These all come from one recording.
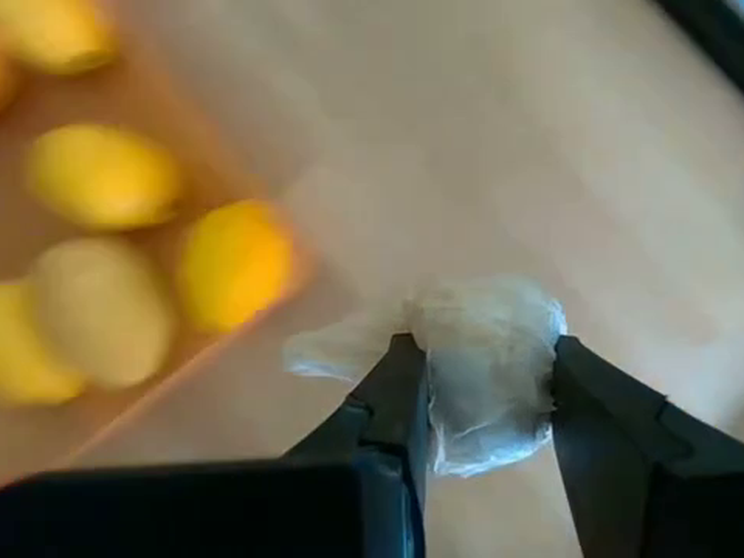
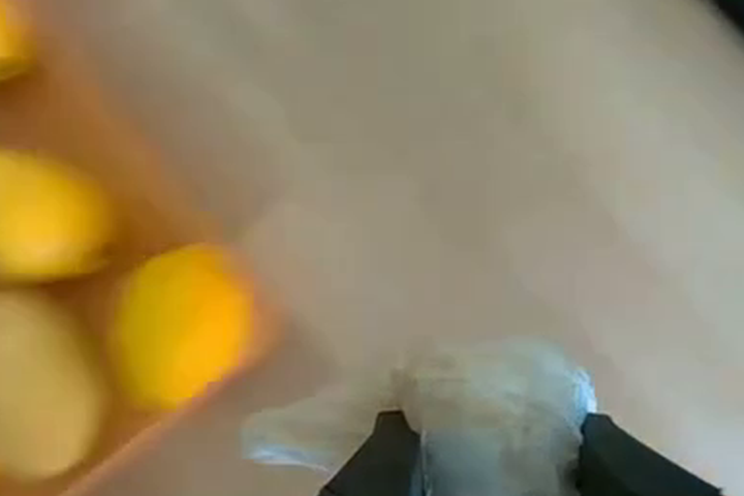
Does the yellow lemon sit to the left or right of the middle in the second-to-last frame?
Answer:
left
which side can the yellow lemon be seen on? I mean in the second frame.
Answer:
left
